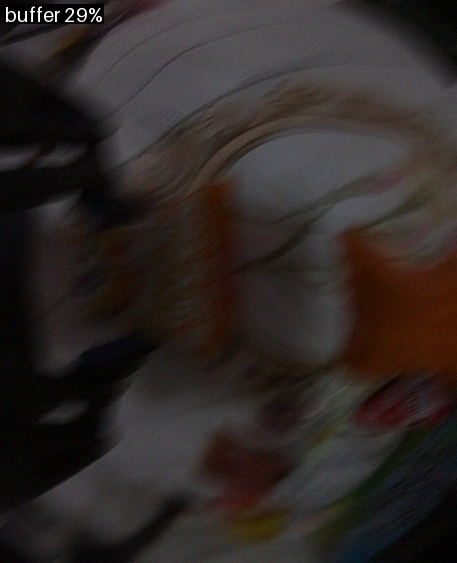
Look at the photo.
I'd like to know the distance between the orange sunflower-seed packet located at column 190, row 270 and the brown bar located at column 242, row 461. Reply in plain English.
About 140mm apart.
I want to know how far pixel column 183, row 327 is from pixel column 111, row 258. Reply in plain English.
Estimated: 45mm.
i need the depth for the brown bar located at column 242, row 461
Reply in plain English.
That's 116mm.
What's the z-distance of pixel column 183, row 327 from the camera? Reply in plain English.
The depth is 88mm.
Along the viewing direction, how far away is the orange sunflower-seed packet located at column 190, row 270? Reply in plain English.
Around 83mm.
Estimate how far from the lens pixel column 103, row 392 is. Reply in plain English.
Its depth is about 63mm.
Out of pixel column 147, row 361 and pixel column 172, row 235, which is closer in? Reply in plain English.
Pixel column 172, row 235 is nearer the lens.
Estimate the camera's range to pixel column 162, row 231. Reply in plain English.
It's 84mm away.
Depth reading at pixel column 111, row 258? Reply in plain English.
Approximately 89mm.
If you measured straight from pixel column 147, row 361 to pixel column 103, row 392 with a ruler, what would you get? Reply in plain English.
roughly 59mm
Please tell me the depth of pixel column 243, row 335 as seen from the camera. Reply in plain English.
That's 106mm.
